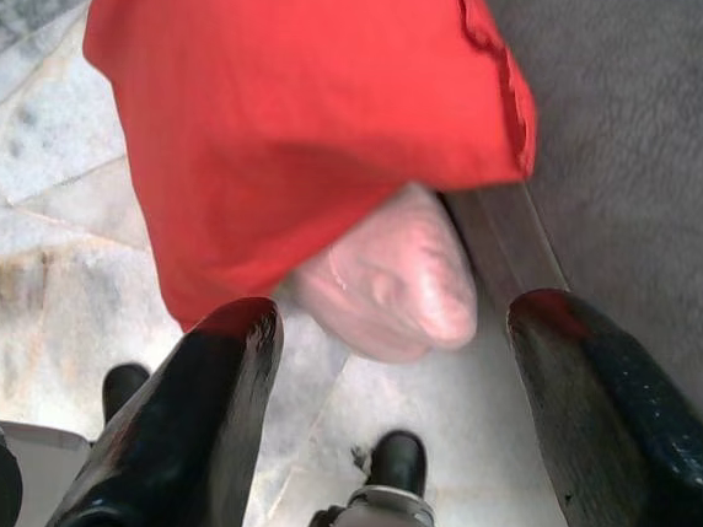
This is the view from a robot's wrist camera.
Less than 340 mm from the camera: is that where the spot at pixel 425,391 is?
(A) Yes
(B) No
(B)
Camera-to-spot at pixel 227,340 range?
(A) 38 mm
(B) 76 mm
(B)
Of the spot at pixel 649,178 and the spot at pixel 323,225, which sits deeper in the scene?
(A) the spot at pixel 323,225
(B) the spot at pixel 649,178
(A)
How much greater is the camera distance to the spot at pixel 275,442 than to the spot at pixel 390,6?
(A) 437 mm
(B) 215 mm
(A)
